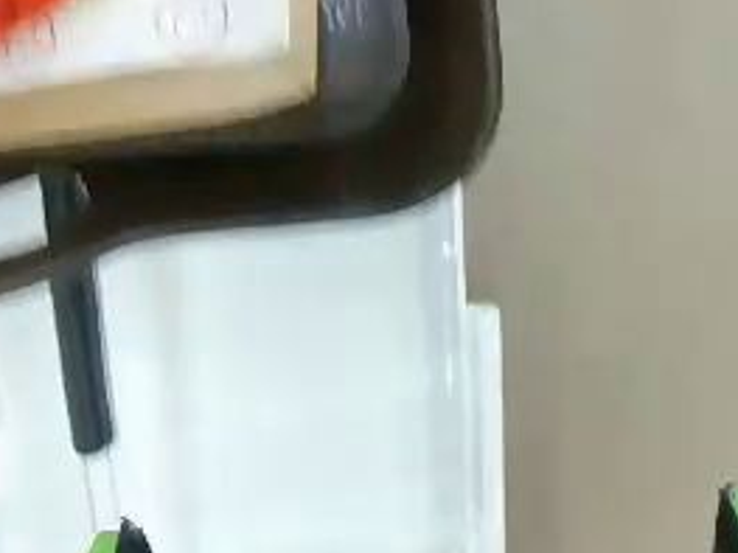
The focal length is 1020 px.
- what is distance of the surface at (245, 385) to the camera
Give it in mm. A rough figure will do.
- About 499 mm
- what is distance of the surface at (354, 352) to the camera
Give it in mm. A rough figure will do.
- About 492 mm
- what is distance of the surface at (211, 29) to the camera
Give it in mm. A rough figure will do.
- About 218 mm
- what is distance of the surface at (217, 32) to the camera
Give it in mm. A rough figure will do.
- About 218 mm
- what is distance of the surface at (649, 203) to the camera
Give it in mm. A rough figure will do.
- About 481 mm
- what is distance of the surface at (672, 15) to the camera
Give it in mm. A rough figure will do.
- About 461 mm
